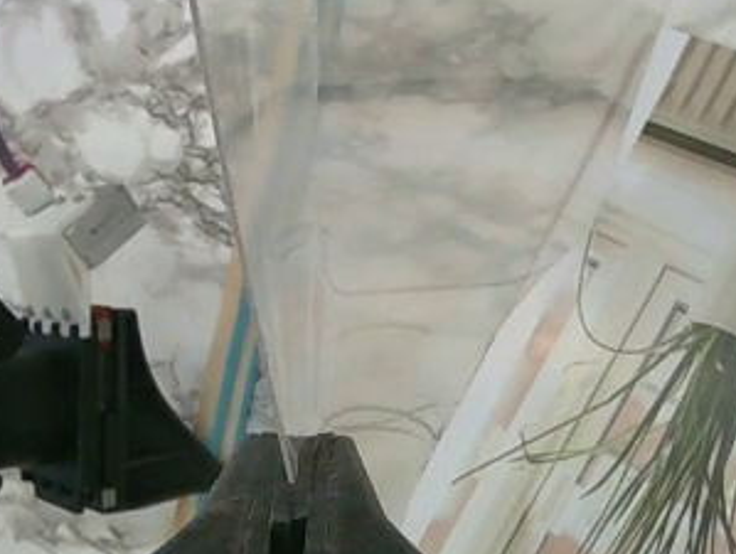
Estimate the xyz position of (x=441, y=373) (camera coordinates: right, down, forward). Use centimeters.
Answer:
(3.6, 4.8, 48.1)

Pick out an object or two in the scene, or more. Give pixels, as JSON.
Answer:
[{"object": "clear sheet", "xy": [412, 102]}]

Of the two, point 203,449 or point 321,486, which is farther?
point 203,449

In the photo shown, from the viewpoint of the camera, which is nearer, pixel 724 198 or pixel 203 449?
pixel 724 198

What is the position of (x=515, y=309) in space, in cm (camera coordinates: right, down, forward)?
(6.9, 1.5, 45.8)

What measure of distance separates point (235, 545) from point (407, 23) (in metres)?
0.419

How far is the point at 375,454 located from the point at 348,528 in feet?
1.315

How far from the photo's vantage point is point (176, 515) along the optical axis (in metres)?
0.565

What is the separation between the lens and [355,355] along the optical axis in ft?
1.652

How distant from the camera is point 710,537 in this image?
1.267 ft

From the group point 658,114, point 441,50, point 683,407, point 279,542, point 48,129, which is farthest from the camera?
point 48,129

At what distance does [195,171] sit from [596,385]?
0.302 meters

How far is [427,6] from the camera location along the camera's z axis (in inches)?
18.93

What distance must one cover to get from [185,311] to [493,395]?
22.2cm

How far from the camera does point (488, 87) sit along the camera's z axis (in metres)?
0.471

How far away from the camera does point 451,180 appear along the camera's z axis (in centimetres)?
47.9

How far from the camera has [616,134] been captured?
0.447m

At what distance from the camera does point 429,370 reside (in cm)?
48.5
